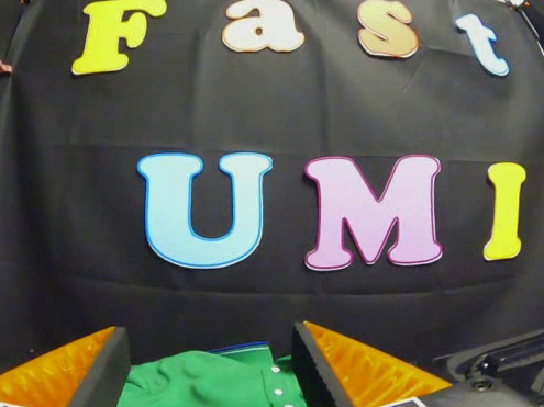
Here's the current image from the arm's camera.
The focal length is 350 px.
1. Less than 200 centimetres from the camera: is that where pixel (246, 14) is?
yep
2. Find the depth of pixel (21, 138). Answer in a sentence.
Pixel (21, 138) appears at a camera distance of 80.9 centimetres.
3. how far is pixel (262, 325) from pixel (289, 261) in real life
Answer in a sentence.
The estimated distance from pixel (262, 325) to pixel (289, 261) is 19.7 centimetres.
